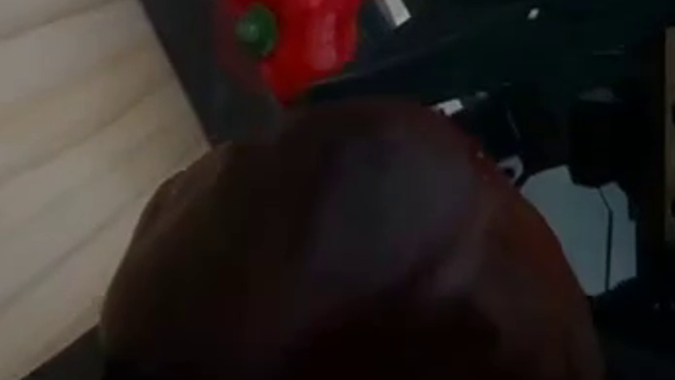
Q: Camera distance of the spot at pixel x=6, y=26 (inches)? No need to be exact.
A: 11 inches.
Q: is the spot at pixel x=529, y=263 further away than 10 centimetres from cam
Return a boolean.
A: False
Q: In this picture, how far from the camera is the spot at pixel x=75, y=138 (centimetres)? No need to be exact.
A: 28 centimetres.
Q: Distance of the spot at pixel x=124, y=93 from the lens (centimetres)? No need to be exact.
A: 31 centimetres.
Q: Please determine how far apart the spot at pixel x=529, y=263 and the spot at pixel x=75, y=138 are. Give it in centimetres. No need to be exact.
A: 25 centimetres.
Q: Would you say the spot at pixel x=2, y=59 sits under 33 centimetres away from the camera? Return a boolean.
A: True
